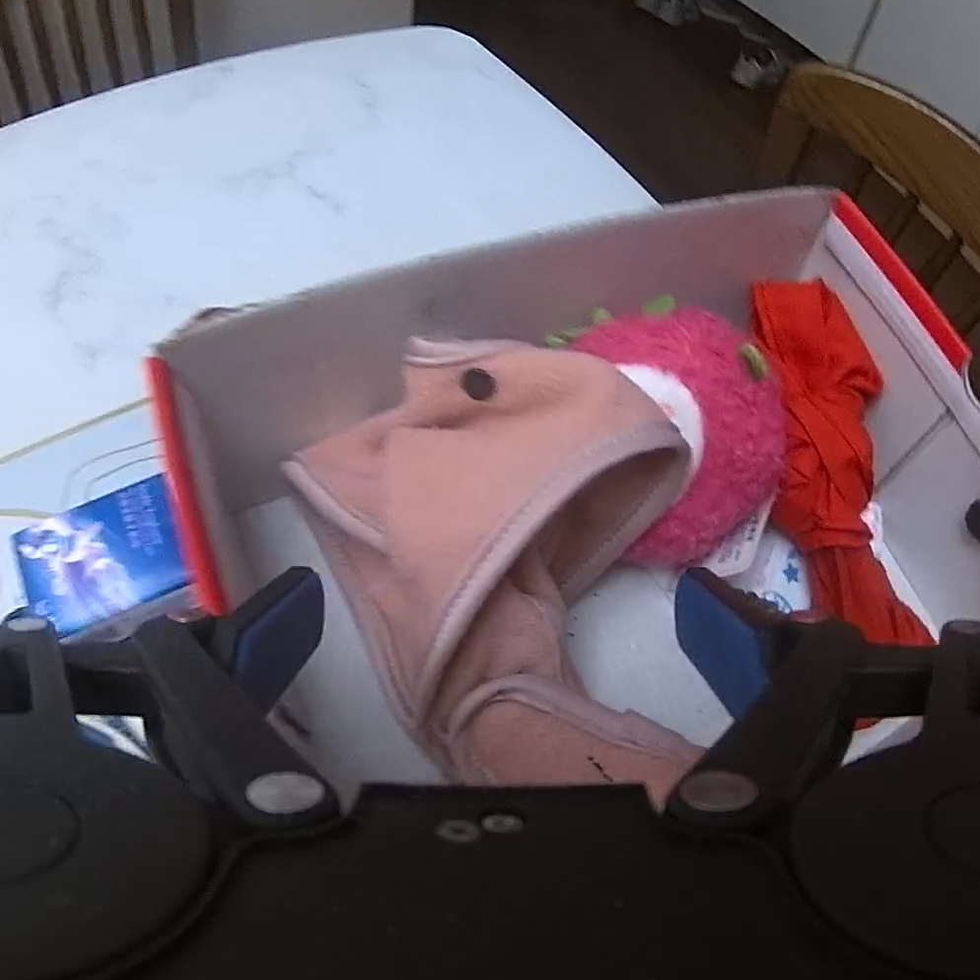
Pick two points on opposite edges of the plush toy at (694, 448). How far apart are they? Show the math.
Physical span ≈ 8.2 cm
Endpoints: (645, 309), (726, 536)
Span in the image = sqrt((726 - 645)^2 + (536 - 309)^2) = 241 px
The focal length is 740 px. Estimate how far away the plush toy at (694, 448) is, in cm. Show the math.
Depth = focal length * physical span / span in the image = 740 * 8.2 / 241 = 25.2 cm
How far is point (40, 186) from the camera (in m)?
0.37
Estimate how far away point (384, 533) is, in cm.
21.2
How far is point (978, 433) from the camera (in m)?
0.23
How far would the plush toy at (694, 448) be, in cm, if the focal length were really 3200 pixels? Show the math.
Depth = focal length * physical span / span in the image = 3200 * 8.2 / 241 = 108.9 cm
